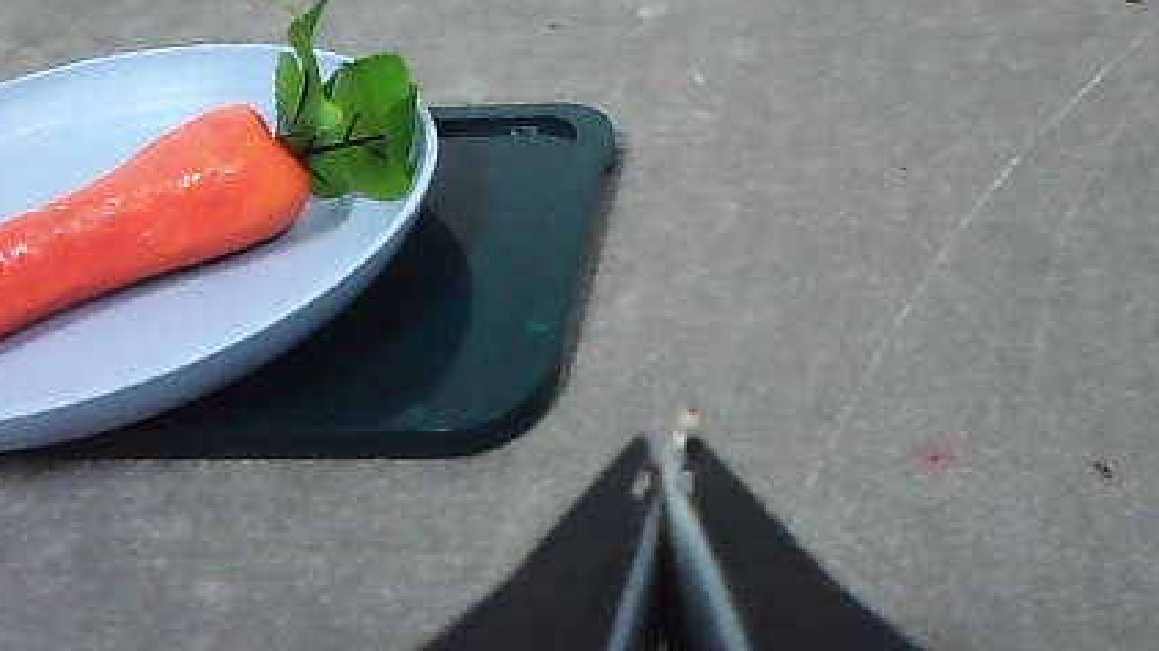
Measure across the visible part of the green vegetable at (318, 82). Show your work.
Real size ≈ 4.0 cm
Edge pixels: (274, 97), (399, 56)
Size in pixels = √((399 - 274)² + (97 - 56)²) = 132 px
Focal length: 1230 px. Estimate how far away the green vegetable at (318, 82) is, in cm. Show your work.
Distance = focal length · real size / size in pixels = 1230 · 4.0 / 132 = 37.3 cm
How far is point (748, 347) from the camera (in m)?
0.329
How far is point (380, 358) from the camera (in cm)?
32.9
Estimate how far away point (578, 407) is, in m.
0.315
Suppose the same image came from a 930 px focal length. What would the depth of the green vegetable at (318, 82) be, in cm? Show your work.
Distance = focal length · real size / size in pixels = 930 · 4.0 / 132 = 28.2 cm
